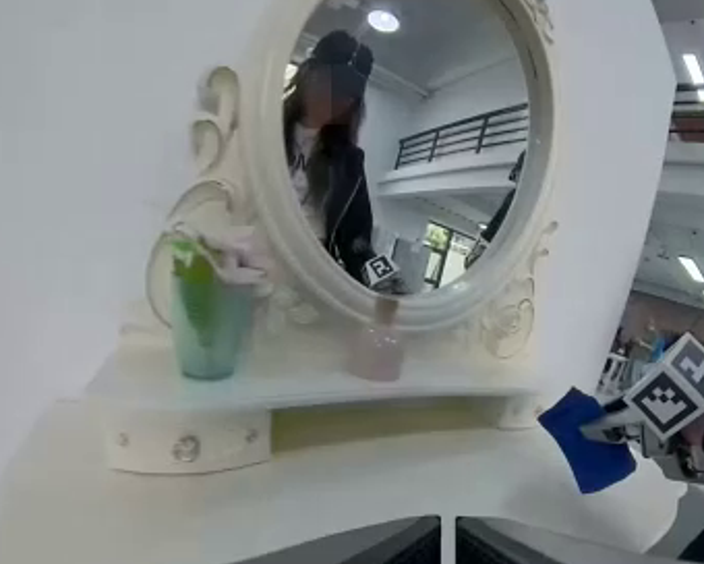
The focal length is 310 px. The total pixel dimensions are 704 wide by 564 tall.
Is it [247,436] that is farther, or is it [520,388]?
[520,388]

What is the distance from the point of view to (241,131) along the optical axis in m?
0.365

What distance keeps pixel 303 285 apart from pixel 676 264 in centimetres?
489.4

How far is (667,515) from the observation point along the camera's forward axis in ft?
0.693

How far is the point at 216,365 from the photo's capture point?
0.320 m

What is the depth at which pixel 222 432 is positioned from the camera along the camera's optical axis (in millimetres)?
294

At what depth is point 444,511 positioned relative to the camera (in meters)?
0.267

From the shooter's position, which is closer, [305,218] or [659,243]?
[305,218]

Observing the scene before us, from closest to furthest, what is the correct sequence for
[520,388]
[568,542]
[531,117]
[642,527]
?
[568,542]
[642,527]
[520,388]
[531,117]

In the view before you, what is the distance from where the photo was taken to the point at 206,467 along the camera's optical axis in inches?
11.42

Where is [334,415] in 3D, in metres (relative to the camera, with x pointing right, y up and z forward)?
(-0.034, -0.195, 0.449)

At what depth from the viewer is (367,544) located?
0.070 metres

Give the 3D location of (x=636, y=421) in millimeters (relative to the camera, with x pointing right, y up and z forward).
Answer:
(300, -141, 218)

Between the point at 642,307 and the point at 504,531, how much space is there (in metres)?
5.470

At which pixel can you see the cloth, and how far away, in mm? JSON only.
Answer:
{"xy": [589, 448], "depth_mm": 291}

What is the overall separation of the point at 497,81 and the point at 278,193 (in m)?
0.446

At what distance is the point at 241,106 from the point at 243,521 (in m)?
0.418

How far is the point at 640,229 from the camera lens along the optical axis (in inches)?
29.46
